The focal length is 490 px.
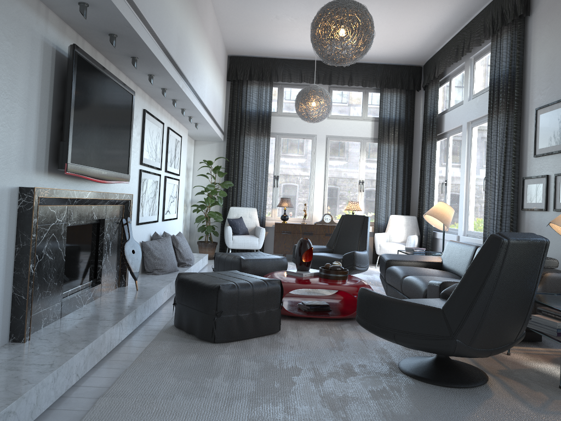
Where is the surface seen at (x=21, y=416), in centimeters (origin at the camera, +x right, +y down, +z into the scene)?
(-94, 82, 177)

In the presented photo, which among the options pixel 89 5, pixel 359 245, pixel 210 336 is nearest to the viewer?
pixel 89 5

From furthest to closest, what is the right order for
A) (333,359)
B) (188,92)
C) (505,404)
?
(188,92) > (333,359) > (505,404)

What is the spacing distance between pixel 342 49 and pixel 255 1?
257cm

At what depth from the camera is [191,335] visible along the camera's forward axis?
10.5 ft

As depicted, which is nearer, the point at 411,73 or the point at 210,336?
the point at 210,336

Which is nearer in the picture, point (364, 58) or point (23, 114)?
point (23, 114)

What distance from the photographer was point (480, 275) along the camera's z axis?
2.27 metres

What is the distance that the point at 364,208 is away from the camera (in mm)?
8087

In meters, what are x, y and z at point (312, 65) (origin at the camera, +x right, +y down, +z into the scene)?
(0.52, -2.05, 7.95)

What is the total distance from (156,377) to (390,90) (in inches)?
261

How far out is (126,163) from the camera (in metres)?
3.72

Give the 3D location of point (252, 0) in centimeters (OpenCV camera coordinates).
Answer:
(-33, -227, 578)

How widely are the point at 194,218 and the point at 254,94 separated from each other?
2.26 meters

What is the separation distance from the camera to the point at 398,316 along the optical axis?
2.50 metres

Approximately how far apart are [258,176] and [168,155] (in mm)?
2489

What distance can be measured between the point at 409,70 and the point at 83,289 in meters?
6.37

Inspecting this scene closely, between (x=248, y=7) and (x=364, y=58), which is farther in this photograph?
(x=364, y=58)

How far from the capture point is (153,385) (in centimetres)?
232

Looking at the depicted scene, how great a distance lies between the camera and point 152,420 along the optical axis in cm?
196

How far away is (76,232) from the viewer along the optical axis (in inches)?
125

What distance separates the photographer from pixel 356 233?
5.73m

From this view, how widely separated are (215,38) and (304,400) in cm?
523
